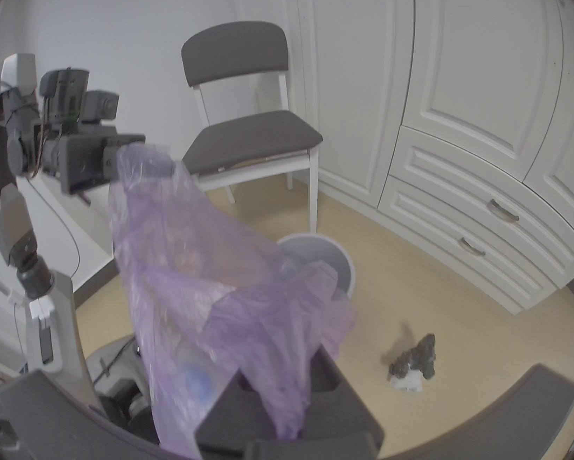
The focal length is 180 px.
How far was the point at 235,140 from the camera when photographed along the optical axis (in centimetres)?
46.9

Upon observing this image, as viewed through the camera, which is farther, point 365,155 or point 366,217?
point 366,217

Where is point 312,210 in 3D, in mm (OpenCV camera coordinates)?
(90, -68, 640)

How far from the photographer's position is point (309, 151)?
0.47 m

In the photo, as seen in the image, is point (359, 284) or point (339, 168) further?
point (339, 168)

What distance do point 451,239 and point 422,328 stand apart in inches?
13.11

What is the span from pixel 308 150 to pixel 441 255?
2.188 feet

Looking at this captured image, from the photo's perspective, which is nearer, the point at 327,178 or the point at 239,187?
the point at 327,178

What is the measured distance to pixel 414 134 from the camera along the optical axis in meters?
0.44

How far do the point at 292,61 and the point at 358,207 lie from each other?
0.69 meters

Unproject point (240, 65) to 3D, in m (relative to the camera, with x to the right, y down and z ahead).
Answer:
(-0.168, -0.594, 0.503)

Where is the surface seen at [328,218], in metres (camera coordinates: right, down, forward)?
(0.197, -0.056, 0.843)

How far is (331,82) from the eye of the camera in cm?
52.6

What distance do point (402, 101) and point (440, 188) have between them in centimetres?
29.5

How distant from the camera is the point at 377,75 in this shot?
0.41 m

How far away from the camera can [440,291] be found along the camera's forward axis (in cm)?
54.6

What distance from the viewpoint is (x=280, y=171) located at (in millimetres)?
493

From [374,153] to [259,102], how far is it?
2.208 ft

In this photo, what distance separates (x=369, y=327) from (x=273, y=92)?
104.1 centimetres

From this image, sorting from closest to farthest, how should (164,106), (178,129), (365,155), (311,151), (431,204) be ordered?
(311,151) < (431,204) < (365,155) < (164,106) < (178,129)

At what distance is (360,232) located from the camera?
0.77 meters

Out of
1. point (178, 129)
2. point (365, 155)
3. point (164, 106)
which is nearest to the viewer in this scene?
point (365, 155)

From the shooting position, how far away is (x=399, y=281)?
0.60m
